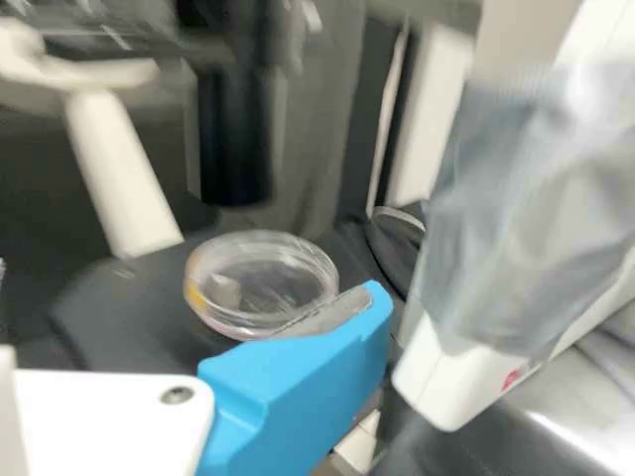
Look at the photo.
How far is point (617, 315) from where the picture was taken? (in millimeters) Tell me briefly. The distance from the camera to point (617, 315) is 161 mm.
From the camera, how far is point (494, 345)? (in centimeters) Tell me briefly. Relative to the camera, point (494, 345) sits at a depth of 10.1 cm.
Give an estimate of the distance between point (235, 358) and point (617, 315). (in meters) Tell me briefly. The straight-line distance between point (235, 358) and point (617, 315) is 0.147 m.
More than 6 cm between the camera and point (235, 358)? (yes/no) Yes.
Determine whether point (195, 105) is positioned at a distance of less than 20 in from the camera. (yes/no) Yes.
